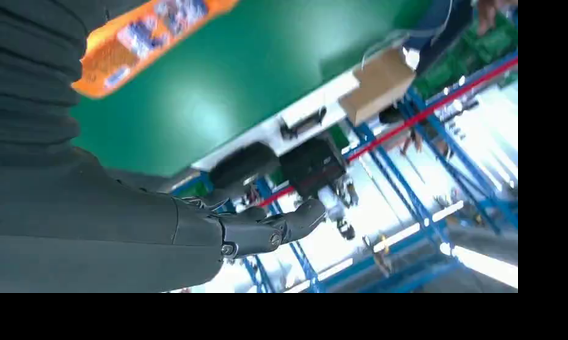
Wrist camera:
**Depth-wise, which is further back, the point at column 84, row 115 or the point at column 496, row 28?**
That would be the point at column 496, row 28.

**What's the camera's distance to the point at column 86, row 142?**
It's roughly 498 millimetres from the lens.

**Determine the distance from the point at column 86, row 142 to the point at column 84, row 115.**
Roughly 87 millimetres.

